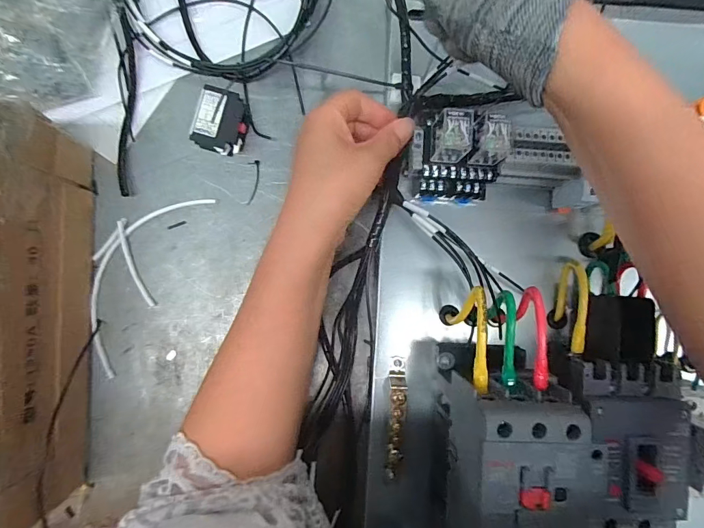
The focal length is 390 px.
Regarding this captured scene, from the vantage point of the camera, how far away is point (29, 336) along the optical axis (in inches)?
10.46

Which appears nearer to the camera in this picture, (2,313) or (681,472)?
(2,313)

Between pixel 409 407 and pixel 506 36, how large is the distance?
0.890 feet

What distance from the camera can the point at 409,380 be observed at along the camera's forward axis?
12.81 inches

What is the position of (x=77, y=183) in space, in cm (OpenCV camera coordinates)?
(-22.5, -6.6, 31.8)

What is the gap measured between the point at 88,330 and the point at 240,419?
0.17 m

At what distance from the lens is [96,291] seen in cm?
32.7

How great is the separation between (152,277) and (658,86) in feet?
1.21

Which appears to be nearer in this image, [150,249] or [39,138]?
[39,138]

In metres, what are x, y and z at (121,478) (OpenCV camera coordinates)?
(-0.195, 0.182, 0.328)

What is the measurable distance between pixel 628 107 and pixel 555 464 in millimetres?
197

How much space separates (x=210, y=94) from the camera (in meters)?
0.32

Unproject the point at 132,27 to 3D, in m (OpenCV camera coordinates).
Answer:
(-0.186, -0.202, 0.329)

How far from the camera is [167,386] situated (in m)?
0.33

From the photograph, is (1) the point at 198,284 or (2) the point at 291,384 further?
(1) the point at 198,284

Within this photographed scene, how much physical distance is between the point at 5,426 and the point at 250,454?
6.07 inches

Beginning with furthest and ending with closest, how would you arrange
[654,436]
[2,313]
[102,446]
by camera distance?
[102,446] → [654,436] → [2,313]

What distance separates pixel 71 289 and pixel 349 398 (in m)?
0.24

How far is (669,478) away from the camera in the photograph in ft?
0.89

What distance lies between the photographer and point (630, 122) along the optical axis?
198 mm

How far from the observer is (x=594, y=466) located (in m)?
0.22

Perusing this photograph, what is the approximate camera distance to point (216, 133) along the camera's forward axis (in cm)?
31.6

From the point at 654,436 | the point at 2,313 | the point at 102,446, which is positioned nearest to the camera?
the point at 2,313
